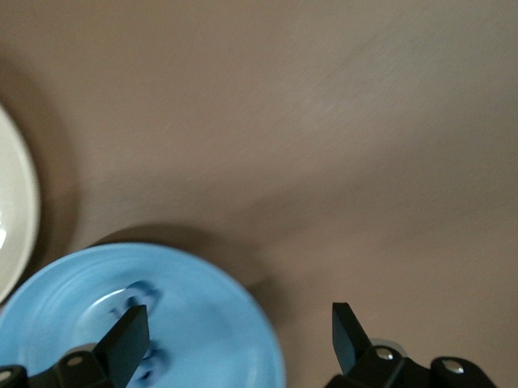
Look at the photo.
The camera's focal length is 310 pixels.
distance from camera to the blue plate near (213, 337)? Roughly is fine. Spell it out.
two hundred twenty-nine millimetres
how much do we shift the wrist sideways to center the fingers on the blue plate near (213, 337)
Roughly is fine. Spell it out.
left: twenty-four millimetres
